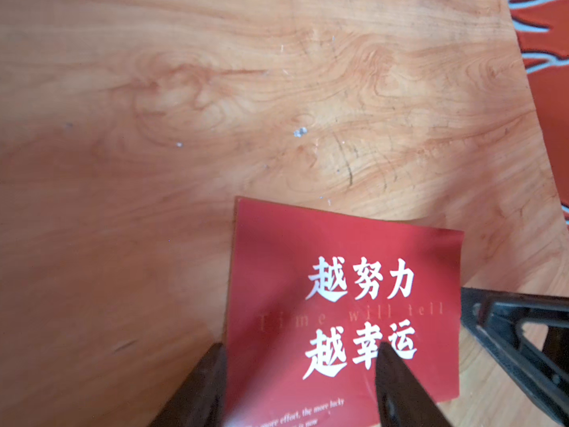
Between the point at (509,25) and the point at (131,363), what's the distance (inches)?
16.2
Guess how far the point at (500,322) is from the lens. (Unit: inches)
5.6
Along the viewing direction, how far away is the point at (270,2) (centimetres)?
12.5
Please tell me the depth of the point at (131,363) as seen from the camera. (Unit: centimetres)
8.5
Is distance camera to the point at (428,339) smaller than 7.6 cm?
No
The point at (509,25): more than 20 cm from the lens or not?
Yes
